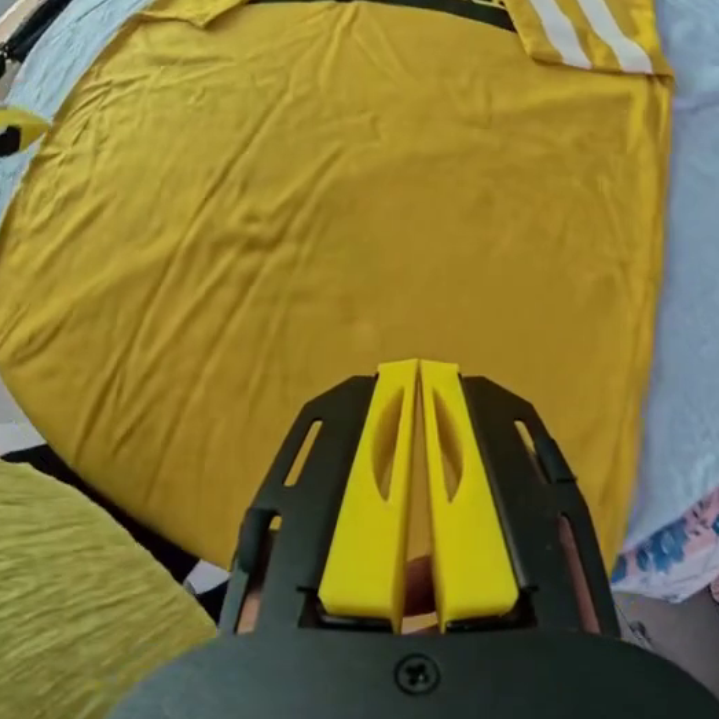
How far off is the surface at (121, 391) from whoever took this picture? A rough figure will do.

25 centimetres

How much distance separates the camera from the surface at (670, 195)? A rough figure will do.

22 centimetres

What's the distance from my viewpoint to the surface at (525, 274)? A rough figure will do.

22 centimetres

